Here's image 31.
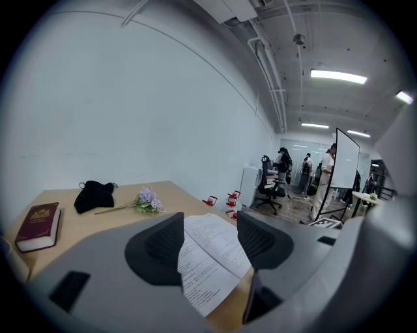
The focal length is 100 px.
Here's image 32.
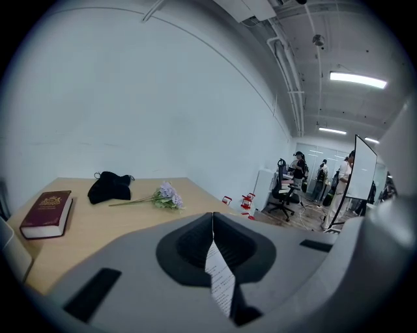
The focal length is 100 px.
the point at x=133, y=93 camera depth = 0.4 meters
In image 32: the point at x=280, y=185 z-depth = 1.7 meters
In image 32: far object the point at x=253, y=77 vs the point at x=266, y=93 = The point at x=266, y=93
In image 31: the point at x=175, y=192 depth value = 0.6 meters
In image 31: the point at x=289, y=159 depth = 2.5 meters
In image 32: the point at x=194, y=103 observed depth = 0.7 meters
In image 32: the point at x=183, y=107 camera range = 0.7 meters
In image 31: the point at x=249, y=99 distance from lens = 1.8 meters
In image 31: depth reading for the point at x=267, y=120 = 3.0 meters
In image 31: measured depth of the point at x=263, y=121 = 2.6 meters
